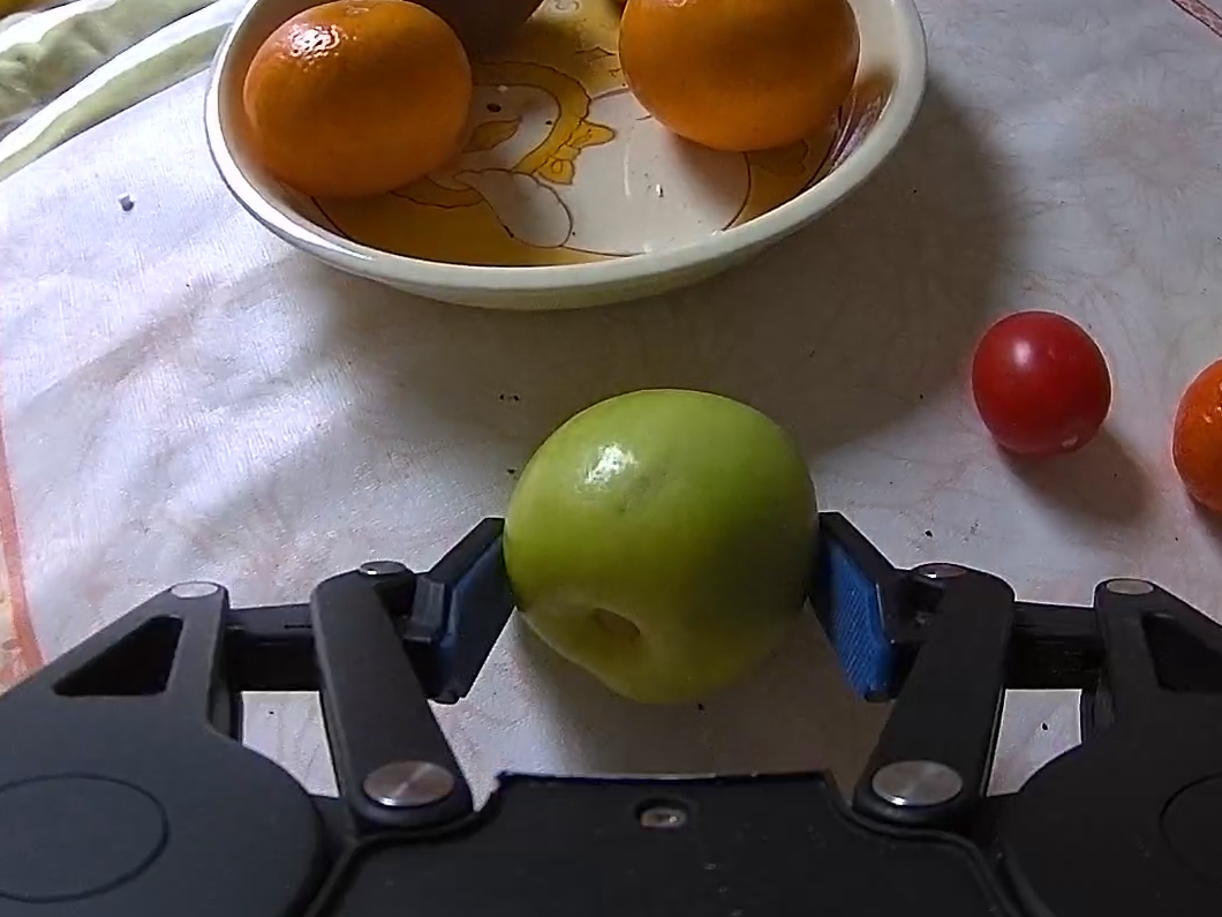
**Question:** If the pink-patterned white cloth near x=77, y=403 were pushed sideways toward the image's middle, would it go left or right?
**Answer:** Right

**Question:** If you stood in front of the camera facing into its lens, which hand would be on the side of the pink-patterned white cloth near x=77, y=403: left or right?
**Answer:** Right

